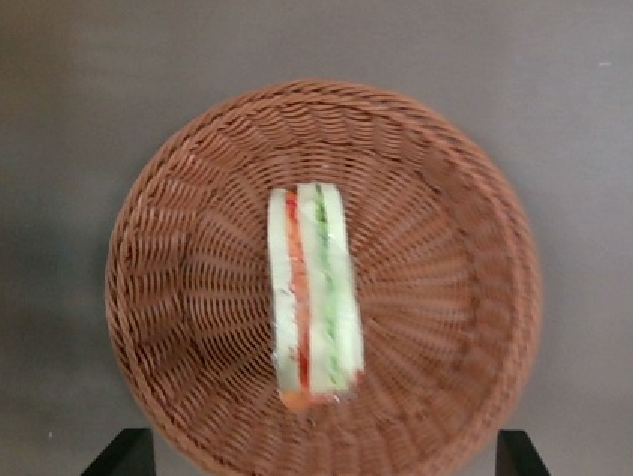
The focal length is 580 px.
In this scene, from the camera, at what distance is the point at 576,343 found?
16.44 inches

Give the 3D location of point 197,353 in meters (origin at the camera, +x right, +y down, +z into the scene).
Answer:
(-0.091, 0.089, 0.455)

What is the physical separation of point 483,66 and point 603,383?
0.252 meters

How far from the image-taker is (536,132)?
1.334ft

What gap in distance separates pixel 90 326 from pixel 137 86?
0.620 feet

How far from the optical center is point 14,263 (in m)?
0.477

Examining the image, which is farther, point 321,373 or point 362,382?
point 362,382

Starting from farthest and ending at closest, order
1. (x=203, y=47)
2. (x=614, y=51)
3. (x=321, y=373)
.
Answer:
(x=203, y=47) → (x=614, y=51) → (x=321, y=373)

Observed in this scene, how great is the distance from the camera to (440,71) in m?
0.413

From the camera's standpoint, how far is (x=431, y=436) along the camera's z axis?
404 mm

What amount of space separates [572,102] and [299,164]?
200mm

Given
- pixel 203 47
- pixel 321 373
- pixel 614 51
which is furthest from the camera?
pixel 203 47

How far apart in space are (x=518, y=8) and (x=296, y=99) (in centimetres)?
17.3

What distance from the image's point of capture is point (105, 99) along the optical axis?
0.452m

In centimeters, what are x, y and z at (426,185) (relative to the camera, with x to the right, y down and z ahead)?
(8.0, -3.8, 41.5)

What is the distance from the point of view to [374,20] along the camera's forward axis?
416mm

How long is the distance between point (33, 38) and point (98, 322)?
218 mm

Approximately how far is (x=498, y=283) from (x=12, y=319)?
14.87 inches

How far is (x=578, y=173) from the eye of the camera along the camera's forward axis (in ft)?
1.329

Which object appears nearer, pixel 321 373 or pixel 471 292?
pixel 321 373

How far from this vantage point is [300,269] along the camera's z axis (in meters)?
0.367

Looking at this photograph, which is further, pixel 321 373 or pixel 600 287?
pixel 600 287

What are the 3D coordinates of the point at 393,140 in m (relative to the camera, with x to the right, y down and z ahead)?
(0.053, -0.066, 0.394)
